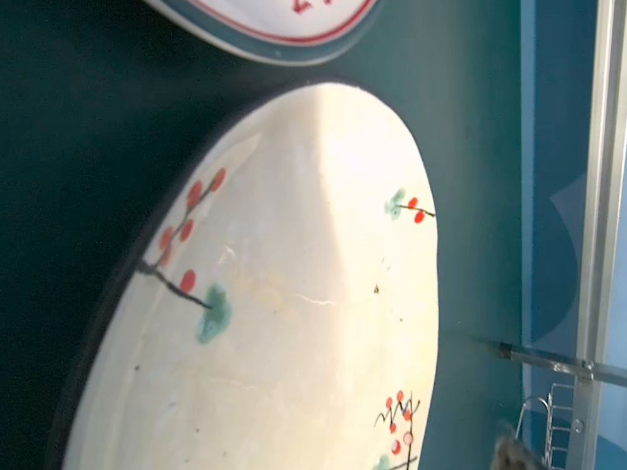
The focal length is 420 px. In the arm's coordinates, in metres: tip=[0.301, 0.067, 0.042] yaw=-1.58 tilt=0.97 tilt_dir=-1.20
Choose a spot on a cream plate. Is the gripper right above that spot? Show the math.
Cream plate: at (246, 439)
Spot straight below the gripper: (197, 396)
Error right in the image ~ 0.018 m
Error up in the image ~ -0.023 m
Image right, in the arm's axes = (cos(yaw), sin(yaw)) = (cos(-1.58), sin(-1.58)) = (-0.009, -1.000)
Image up, in the arm's axes = (-sin(yaw), cos(yaw)) = (1.000, -0.009)
Move = error right * image right + error up * image up = 0.018 * (-0.009, -1.000) + (-0.023) * (1.000, -0.009) = (-0.023, -0.018) m
Goal = tip + move = (0.301, 0.067) + (-0.023, -0.018) = (0.278, 0.049) m
Distance to move = sqrt((-0.023)**2 + (-0.018)**2) = 0.029 m
Lined up (within 0.02 m)? 0.029 >= 0.02, so no
